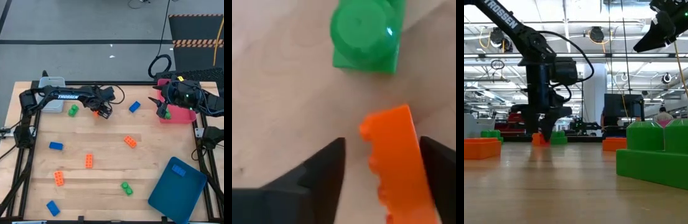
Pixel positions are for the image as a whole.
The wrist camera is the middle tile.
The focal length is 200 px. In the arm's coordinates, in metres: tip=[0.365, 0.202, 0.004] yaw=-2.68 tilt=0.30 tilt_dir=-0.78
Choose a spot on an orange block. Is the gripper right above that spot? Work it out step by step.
Orange block: at (396, 163)
Going straight down, the gripper lands at: (382, 149)
Offset right in the picture ~ 0.006 m
Offset up in the picture ~ -0.001 m
Picture right, in the arm's axes = (cos(yaw), sin(yaw)) = (cos(-2.68), sin(-2.68)) = (-0.895, -0.445)
Picture up, in the arm's axes = (-sin(yaw), cos(yaw)) = (0.445, -0.895)
Move = offset right * picture right + offset up * picture up = 0.006 * (-0.895, -0.445) + (-0.001) * (0.445, -0.895) = (-0.006, -0.002) m
Goal = tip + move = (0.365, 0.202) + (-0.006, -0.002) = (0.359, 0.200) m
Length of the move = sqrt((-0.006)**2 + (-0.002)**2) = 0.006 m
Lined up (within 0.02 m)? 0.006 < 0.02, so yes
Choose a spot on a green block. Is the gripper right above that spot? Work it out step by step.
Green block: at (366, 33)
Going straight down, the gripper lands at: (382, 149)
Offset right in the picture ~ -0.006 m
Offset up in the picture ~ 0.051 m
Picture right, in the arm's axes = (cos(yaw), sin(yaw)) = (cos(-2.68), sin(-2.68)) = (-0.895, -0.445)
Picture up, in the arm's axes = (-sin(yaw), cos(yaw)) = (0.445, -0.895)
Move = offset right * picture right + offset up * picture up = -0.006 * (-0.895, -0.445) + 0.051 * (0.445, -0.895) = (0.028, -0.043) m
Goal = tip + move = (0.365, 0.202) + (0.028, -0.043) = (0.393, 0.159) m
Length of the move = sqrt(0.028**2 + (-0.043)**2) = 0.051 m
Lined up (within 0.02 m)? 0.051 >= 0.02, so no
